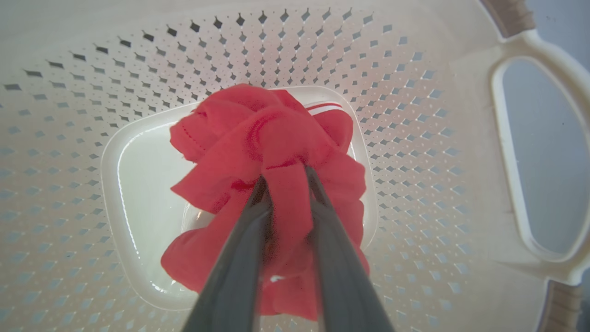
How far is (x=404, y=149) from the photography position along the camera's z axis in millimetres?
203

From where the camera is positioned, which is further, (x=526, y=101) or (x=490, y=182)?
(x=526, y=101)

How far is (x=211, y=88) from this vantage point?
0.673 feet

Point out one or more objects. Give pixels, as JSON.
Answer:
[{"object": "clothes", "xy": [258, 134]}]

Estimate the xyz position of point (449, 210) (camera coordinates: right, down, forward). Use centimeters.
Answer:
(12.1, 3.9, 17.3)

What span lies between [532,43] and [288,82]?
16.8 cm

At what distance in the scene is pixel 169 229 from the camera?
23.3cm

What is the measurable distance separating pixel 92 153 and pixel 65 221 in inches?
2.17

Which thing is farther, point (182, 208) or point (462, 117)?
point (182, 208)

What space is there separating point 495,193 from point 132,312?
11.24 inches

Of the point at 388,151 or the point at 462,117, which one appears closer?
the point at 462,117

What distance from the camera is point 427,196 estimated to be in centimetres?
19.0

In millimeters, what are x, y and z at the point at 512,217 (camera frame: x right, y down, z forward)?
(133, 35, 132)

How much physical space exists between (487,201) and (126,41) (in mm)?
248

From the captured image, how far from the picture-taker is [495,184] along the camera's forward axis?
13.8 centimetres

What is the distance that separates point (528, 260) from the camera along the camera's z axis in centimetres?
12.3

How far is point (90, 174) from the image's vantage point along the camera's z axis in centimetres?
17.9

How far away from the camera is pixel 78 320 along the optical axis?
0.481 ft
